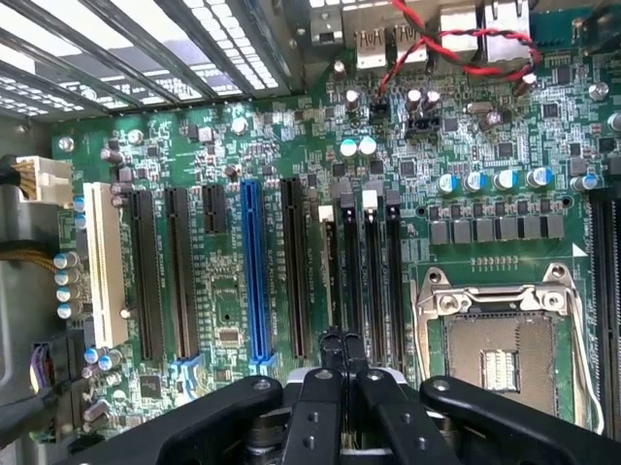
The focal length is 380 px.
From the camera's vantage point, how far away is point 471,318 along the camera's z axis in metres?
0.182

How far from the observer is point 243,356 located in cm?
20.2

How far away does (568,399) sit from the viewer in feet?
0.586

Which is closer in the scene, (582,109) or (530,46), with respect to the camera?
(530,46)

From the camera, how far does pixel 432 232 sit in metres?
0.180

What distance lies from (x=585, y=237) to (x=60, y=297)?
26.7cm

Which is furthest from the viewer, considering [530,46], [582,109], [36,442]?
[36,442]

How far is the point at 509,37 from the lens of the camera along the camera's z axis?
0.491 ft

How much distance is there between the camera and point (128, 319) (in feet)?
0.682

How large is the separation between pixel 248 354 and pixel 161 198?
0.313ft

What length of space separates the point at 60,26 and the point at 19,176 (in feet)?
0.274

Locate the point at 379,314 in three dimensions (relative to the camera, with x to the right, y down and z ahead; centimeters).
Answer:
(3.4, 3.8, 18.7)

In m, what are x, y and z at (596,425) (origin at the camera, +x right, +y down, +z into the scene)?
(0.134, 0.088, 0.176)

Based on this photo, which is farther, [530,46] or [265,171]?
[265,171]

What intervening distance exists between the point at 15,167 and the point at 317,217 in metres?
0.145

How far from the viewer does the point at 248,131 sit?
0.197 meters

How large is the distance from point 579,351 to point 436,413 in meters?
0.120

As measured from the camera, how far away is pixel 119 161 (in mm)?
204

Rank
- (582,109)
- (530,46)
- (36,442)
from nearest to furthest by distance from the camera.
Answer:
1. (530,46)
2. (582,109)
3. (36,442)

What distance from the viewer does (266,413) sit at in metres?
0.098

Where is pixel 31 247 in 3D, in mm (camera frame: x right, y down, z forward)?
(-146, 6, 198)

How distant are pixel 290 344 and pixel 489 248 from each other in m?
0.109
